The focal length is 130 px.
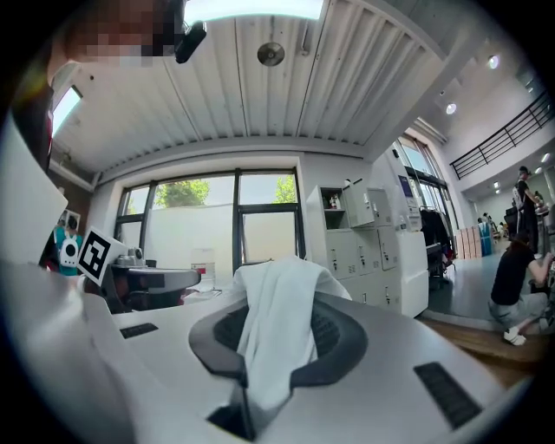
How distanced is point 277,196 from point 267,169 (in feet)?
1.68

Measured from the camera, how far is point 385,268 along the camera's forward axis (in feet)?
3.74

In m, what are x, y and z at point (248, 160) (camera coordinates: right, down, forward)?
(-0.480, -0.976, 1.885)

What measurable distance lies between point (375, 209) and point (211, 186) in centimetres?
235.7

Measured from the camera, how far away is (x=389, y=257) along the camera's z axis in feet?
3.84

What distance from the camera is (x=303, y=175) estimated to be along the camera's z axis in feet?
5.93

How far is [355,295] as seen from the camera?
106.5 centimetres

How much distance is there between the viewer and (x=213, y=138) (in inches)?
67.37

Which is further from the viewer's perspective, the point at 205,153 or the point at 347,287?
the point at 205,153

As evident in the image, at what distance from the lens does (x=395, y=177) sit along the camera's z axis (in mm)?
2066

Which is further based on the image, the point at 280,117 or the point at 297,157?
the point at 297,157

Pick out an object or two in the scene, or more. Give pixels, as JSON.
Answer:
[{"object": "clothing", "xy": [273, 330]}]

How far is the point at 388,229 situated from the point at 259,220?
170.6 centimetres

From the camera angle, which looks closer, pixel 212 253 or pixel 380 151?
pixel 212 253

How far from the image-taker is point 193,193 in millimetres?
1937

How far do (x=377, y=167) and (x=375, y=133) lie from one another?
67.0cm

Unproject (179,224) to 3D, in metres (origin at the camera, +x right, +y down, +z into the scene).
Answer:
(-1.583, 0.002, 1.799)

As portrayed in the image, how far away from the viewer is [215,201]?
1.93m
